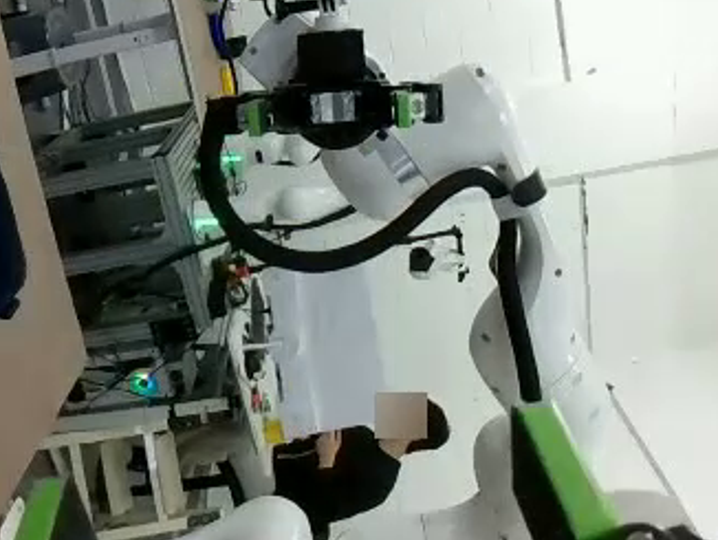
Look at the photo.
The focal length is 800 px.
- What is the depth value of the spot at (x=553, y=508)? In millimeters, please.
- Looks like 115mm.
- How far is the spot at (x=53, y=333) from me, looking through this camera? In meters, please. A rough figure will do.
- Close to 0.84m.
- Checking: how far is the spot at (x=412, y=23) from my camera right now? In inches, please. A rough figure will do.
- 133in or so.
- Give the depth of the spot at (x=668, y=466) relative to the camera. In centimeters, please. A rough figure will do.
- Its depth is about 328cm.
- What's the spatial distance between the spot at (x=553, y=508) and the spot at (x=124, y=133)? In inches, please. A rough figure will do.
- approx 96in
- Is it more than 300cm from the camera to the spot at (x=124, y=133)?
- No.
